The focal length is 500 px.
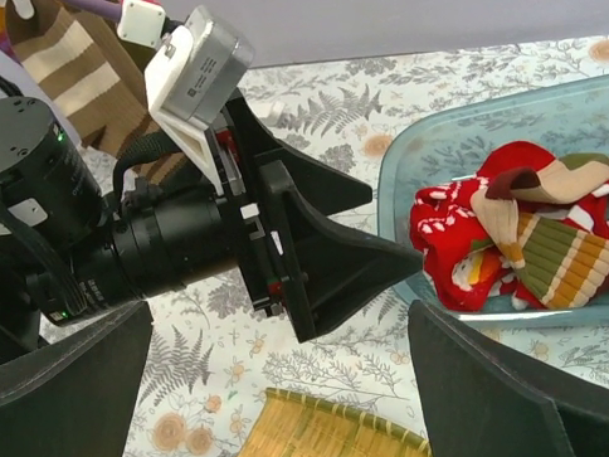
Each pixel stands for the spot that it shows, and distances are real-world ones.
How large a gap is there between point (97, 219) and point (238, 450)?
1.094ft

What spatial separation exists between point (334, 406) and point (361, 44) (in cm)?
56.6

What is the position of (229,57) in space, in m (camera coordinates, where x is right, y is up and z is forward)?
(-0.031, 0.069, 0.202)

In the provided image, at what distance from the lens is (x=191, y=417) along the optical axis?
0.513 meters

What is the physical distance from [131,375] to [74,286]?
129 mm

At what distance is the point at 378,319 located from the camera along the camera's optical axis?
1.669 ft

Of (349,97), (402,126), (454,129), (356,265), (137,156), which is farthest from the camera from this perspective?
(349,97)

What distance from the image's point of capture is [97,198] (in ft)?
0.760

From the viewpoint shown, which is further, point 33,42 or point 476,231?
point 33,42

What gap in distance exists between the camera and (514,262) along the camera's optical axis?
0.415 meters

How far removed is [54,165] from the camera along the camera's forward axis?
19.9 centimetres

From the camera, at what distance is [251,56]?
0.688 feet

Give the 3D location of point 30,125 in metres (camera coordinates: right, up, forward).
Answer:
(-0.111, 0.042, 0.197)

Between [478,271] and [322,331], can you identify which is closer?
[322,331]

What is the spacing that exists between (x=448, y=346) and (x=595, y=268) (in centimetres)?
35.7

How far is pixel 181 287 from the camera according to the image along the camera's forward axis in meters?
0.266

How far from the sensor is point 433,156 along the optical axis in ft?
1.990

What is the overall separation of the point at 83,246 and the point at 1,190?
0.059 metres

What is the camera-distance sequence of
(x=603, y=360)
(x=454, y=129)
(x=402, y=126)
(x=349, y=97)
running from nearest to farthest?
(x=603, y=360) → (x=454, y=129) → (x=402, y=126) → (x=349, y=97)

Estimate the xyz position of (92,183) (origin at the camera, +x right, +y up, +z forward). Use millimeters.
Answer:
(-100, 21, 230)

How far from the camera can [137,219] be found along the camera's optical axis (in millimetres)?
249

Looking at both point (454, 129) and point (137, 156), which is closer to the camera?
point (137, 156)

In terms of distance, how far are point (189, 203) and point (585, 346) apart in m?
0.368
